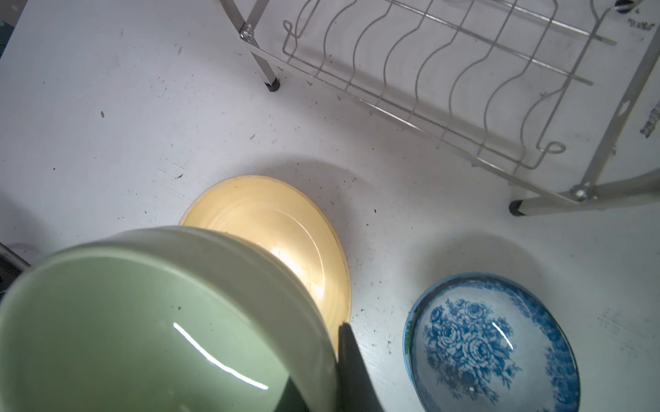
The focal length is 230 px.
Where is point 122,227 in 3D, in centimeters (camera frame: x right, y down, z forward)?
(-27.4, 3.0, 30.7)

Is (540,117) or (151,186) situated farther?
(151,186)

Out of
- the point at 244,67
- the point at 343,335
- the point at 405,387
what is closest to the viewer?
the point at 343,335

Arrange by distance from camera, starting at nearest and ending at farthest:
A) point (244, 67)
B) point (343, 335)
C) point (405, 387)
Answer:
point (343, 335)
point (405, 387)
point (244, 67)

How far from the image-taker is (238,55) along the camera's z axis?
30.1 centimetres

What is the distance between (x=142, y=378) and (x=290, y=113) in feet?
0.841

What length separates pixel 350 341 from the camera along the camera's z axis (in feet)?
0.269

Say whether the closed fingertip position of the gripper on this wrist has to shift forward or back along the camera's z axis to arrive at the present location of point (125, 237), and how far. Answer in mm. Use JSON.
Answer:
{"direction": "back", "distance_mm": 20}

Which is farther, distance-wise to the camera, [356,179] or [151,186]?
[151,186]

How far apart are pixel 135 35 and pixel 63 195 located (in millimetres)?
234

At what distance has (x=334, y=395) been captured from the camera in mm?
65

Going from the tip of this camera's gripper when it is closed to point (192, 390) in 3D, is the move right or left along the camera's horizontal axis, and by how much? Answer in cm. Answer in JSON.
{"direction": "left", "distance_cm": 6.6}

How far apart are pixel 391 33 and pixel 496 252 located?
0.260 meters

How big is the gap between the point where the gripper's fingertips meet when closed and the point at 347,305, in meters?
0.105

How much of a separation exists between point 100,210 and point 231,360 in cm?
33.6

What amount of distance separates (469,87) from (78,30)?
0.543 meters

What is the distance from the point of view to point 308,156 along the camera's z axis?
27.9 centimetres

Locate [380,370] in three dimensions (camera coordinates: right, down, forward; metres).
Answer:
(0.056, 0.171, 0.251)

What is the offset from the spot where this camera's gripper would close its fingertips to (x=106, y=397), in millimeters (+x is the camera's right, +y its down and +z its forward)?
(-94, 27, 4)

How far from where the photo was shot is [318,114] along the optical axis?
28.1 centimetres

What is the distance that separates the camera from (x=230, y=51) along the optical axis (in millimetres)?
303

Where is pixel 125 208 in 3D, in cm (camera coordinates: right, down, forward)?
(-27.1, 0.8, 30.8)

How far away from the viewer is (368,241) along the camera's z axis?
0.860 feet

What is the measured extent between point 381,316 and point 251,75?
1.035 ft

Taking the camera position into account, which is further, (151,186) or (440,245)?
(151,186)

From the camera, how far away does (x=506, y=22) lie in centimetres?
25.7

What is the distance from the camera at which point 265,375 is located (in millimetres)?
108
